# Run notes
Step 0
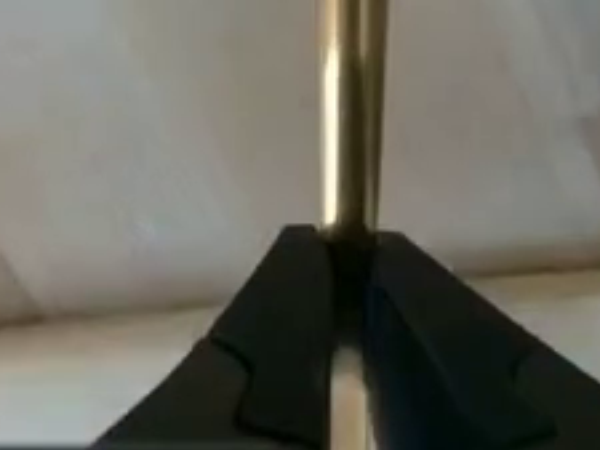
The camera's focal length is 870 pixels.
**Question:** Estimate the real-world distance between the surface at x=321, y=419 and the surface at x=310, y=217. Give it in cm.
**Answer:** The surface at x=310, y=217 lies at a distance from the surface at x=321, y=419 of about 6.3 cm.

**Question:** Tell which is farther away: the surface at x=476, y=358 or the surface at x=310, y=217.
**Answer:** Between the surface at x=476, y=358 and the surface at x=310, y=217, the one lying at greater depth is the surface at x=310, y=217.

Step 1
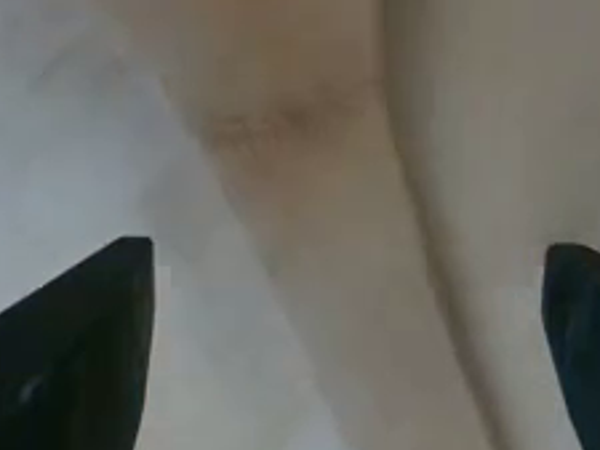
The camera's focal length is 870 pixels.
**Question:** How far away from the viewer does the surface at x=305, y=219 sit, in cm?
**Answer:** The surface at x=305, y=219 lies at roughly 11.1 cm from the camera.

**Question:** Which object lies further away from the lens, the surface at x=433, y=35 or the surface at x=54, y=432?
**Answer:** Between the surface at x=433, y=35 and the surface at x=54, y=432, the object deeper in the scene is the surface at x=433, y=35.

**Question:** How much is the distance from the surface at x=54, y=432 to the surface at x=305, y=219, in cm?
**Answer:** Straight-line distance, the surface at x=54, y=432 to the surface at x=305, y=219: 4.7 cm.

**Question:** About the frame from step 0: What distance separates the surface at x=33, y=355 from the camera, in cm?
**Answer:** The surface at x=33, y=355 is at a depth of 13.2 cm.

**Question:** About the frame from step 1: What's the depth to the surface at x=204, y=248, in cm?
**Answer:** Along the camera's viewing axis, the surface at x=204, y=248 is 11.5 cm out.

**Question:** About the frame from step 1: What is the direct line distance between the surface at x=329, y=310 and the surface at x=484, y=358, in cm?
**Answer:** In the real scene, the surface at x=329, y=310 and the surface at x=484, y=358 are separated by 2.3 cm, point to point.

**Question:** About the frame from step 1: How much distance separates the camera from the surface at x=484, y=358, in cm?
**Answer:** The z-distance from the camera to the surface at x=484, y=358 is 12.3 cm.

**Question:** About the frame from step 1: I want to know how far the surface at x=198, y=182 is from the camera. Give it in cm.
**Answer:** The surface at x=198, y=182 appears at a camera distance of 11.0 cm.

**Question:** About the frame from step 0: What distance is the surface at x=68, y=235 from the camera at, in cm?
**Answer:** The surface at x=68, y=235 appears at a camera distance of 12.8 cm.

